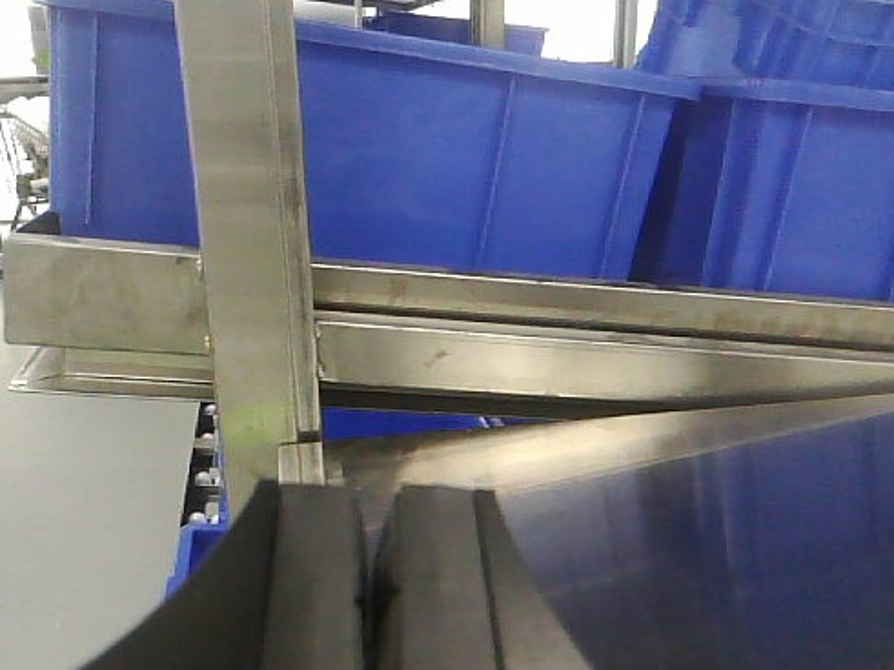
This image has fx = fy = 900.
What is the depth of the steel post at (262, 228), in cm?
48.4
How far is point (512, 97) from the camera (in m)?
0.61
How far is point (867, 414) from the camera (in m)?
0.56
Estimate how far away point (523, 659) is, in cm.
8.0
